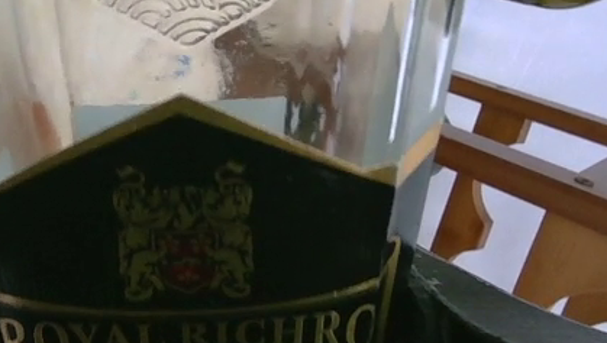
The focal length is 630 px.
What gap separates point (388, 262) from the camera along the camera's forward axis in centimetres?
9.7

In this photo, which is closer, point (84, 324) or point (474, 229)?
point (84, 324)

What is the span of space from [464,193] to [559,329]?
464 mm

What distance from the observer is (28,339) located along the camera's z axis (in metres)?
0.09

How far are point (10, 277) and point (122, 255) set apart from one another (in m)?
0.02

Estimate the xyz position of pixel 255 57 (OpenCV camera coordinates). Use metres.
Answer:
(-0.007, -0.015, 0.083)

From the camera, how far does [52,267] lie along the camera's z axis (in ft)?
0.27

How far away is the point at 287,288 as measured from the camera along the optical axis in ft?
0.30

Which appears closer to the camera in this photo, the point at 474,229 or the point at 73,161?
the point at 73,161

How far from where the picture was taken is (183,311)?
90 mm

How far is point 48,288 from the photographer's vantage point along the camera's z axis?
8.4 cm

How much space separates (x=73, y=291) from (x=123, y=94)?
29 mm

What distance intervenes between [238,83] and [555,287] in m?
0.26

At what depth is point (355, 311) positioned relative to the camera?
0.315 ft

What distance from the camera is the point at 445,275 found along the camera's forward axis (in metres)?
0.10

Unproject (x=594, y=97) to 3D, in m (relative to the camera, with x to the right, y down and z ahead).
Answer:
(0.282, -0.074, 0.658)

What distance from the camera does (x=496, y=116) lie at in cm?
51.6

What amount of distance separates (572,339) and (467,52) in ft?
2.22

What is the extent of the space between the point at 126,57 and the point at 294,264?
0.04 m

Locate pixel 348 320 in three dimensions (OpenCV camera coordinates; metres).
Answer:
(0.006, 0.022, 0.096)
